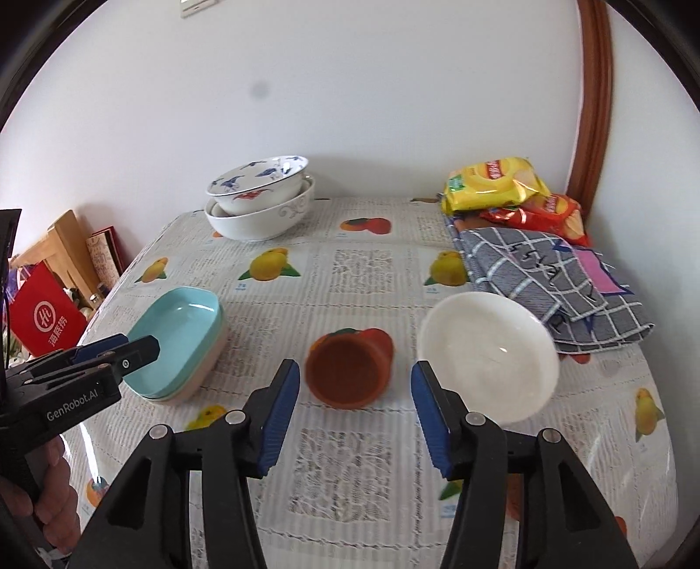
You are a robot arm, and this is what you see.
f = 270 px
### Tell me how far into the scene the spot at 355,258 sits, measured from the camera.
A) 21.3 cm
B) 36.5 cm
B

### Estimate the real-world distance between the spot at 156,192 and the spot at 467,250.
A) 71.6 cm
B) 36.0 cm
A

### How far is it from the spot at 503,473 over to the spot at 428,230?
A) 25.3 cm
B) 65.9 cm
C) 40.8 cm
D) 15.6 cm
C

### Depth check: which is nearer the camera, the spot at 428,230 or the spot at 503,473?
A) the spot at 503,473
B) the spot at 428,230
A

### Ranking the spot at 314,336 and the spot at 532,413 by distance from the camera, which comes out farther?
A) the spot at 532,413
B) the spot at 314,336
B

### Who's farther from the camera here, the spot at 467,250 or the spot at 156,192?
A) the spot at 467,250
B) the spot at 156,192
B

